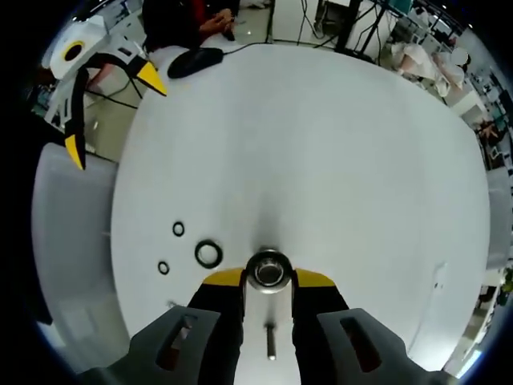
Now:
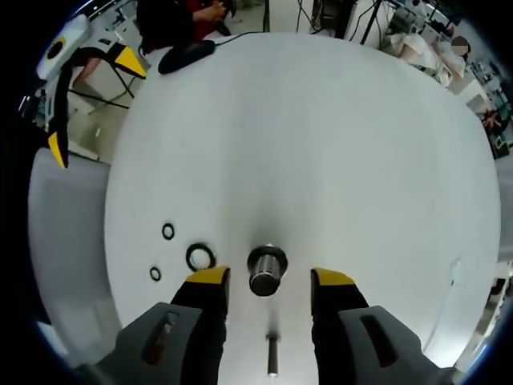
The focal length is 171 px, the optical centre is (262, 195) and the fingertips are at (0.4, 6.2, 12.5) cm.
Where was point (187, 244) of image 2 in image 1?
[196, 240]
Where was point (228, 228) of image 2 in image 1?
[233, 227]
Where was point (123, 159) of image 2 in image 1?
[132, 158]
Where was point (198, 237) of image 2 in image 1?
[206, 234]
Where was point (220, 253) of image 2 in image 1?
[226, 248]
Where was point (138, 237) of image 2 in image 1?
[147, 234]
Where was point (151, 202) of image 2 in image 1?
[160, 202]
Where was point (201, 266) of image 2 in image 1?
[209, 260]
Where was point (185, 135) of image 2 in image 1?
[195, 141]
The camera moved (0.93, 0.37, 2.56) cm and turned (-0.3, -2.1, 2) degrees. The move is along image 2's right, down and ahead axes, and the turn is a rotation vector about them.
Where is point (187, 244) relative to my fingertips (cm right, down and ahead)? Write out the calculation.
In image 1: (196, 240)
Lens distortion: too large to triangulate
Depth ≈ 15.8 cm
Right of the camera ≈ -7.7 cm
Down from the camera ≈ 5.0 cm
Offset = (right, down, depth) − fingertips = (-7.7, 5.0, 15.8) − (0.4, 6.2, 12.5) = (-8.1, -1.2, 3.3) cm
Between the fingers? no
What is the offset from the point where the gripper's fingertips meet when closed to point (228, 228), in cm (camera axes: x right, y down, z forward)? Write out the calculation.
In image 1: (233, 227)
Lens distortion: small
With the camera's turn undone = (233, 227) rotated by (0.3, 2.1, -2) degrees = (241, 227)
Parallax in x = 241 − 228 = 13 px
Pixels from centre = 241 − 262 = -21 px
Depth = (focal length × move right − pixels from centre × move ahead) / parallax = (171 × 0.93 − (-21) × 2.56) / 13 = (159.03 − (-53.76)) / 13 = 212.79 / 13 = 16.4 cm
Right of the camera = (x − centre x) × depth / focal length = (228 − 262) × 16.4 / 171 = -3.3 cm
Down from the camera = (y − centre y) × depth / focal length = (228 − 195) × 16.4 / 171 = 3.2 cm
Offset = (right, down, depth) − fingertips = (-3.3, 3.2, 16.4) − (0.4, 6.2, 12.5) = (-3.7, -3.0, 3.9) cm
Between the fingers? no
